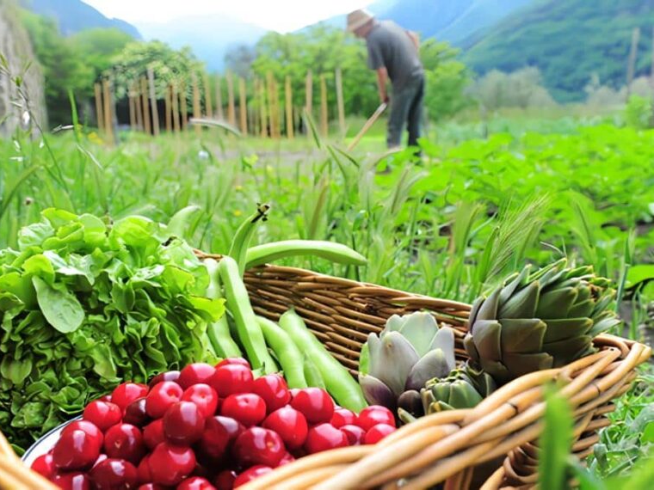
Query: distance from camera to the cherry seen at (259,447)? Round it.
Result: 0.50 m
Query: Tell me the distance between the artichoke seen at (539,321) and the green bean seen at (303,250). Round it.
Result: 0.28 m
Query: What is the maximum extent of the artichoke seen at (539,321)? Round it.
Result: 0.09 m
